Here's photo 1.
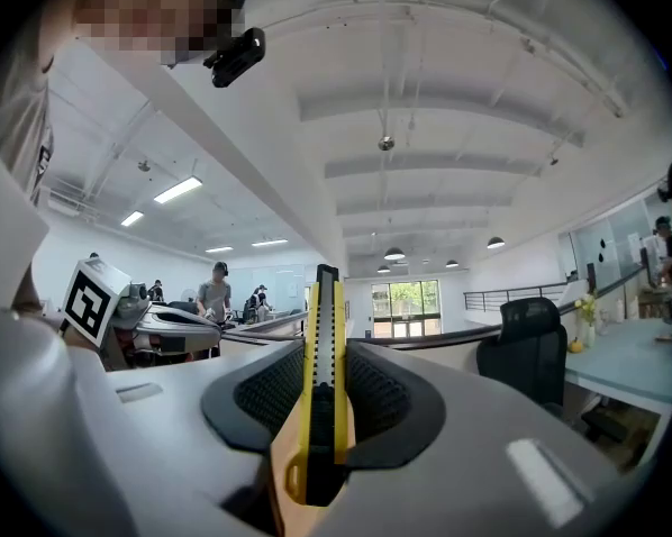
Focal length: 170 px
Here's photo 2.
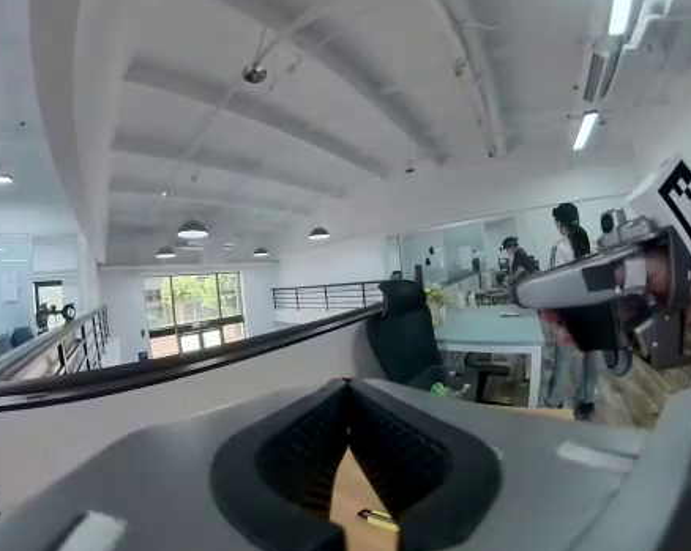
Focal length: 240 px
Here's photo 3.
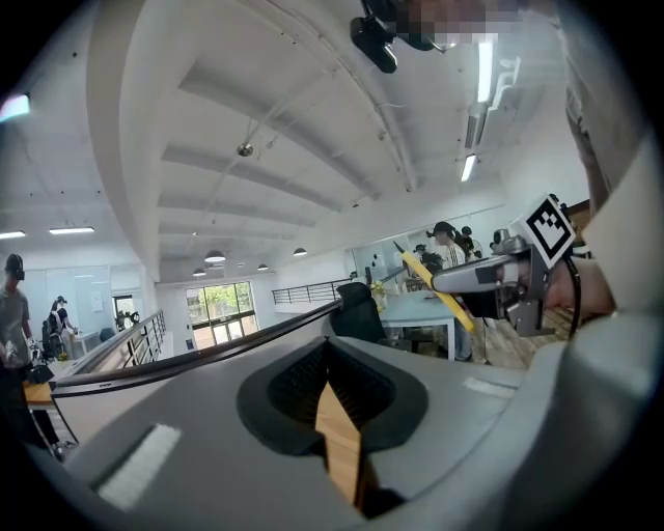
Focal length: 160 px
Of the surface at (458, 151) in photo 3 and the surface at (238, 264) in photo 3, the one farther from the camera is the surface at (238, 264) in photo 3.
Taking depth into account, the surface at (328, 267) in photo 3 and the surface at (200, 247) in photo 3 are 5.2m apart.
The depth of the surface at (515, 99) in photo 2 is 2.6m.
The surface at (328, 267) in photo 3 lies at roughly 6.3m from the camera.
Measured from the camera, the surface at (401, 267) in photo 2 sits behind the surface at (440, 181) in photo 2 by 0.9m.
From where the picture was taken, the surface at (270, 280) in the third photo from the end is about 6.1m away.
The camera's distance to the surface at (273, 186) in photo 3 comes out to 3.5m.
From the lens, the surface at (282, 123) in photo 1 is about 1.5m away.
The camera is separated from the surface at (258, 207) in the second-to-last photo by 6.0m.
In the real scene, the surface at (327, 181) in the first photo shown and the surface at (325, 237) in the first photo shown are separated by 1.3m, point to point.
